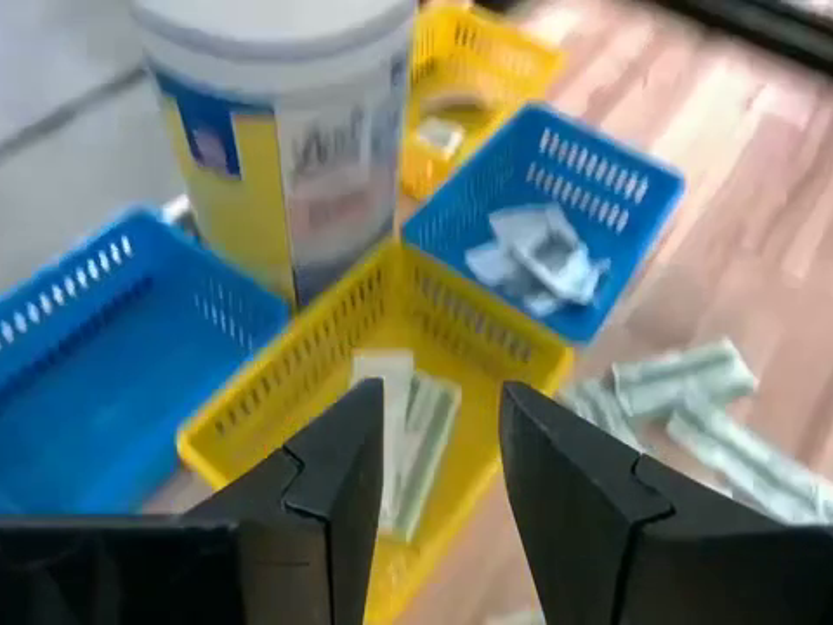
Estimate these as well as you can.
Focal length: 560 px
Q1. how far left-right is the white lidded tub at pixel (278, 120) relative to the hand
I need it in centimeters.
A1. Left 5.2 cm

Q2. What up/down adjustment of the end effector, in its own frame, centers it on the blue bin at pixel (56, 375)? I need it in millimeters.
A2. Down 76 mm

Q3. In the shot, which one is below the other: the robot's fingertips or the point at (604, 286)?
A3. The robot's fingertips

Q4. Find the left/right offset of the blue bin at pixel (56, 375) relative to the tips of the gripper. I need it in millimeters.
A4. Left 193 mm

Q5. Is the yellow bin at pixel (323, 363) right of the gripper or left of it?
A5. Left

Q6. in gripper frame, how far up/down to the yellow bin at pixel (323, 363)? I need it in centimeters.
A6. Down 7.0 cm

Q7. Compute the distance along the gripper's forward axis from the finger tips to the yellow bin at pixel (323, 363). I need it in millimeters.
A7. 177 mm

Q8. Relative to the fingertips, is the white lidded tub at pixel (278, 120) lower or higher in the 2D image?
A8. Higher

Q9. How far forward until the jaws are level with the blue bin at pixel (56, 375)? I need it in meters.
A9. 0.174 m

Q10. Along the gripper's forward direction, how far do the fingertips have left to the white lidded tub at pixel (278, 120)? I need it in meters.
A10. 0.113 m

